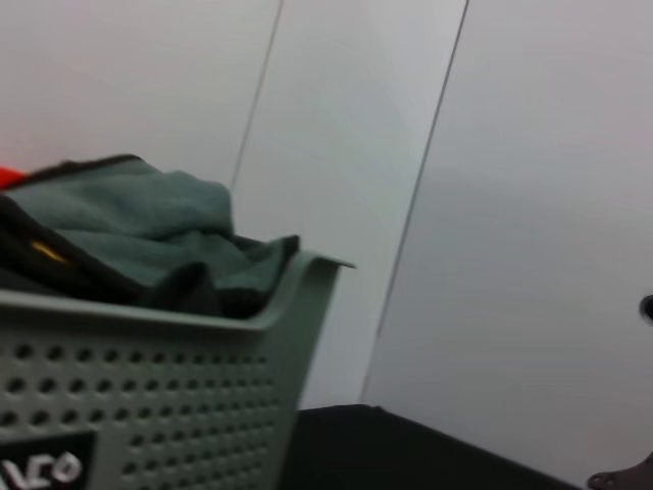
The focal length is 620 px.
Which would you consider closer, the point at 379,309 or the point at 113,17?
the point at 113,17

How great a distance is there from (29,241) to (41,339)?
0.310ft

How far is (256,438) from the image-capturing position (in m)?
0.292

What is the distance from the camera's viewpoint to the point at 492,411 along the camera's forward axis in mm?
859

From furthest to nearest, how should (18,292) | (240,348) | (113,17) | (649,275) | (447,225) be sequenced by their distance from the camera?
1. (447,225)
2. (649,275)
3. (113,17)
4. (240,348)
5. (18,292)

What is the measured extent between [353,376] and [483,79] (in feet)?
1.576

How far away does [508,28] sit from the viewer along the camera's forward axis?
925mm

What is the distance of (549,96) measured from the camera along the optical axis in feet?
2.902

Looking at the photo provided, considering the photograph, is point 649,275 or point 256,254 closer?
point 256,254

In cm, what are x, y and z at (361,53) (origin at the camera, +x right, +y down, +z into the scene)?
(5.1, -23.6, 75.4)

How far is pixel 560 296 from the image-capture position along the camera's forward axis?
83.7 centimetres

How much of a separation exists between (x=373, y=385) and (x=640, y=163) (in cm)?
48.1

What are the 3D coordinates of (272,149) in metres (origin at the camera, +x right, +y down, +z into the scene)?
(-0.050, -0.105, 0.661)

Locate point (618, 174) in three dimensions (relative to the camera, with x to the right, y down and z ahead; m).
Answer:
(0.396, -0.099, 0.831)

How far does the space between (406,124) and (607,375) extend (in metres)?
0.424

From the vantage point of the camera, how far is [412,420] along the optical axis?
35.84 inches

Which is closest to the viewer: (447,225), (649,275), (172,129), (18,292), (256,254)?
(18,292)

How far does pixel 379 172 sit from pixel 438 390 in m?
0.326

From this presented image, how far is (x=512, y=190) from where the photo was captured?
885mm

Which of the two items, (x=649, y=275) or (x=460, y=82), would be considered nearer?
(x=649, y=275)

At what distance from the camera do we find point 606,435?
2.590 ft

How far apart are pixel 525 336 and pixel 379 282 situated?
21.5 cm

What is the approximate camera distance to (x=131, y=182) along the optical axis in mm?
363
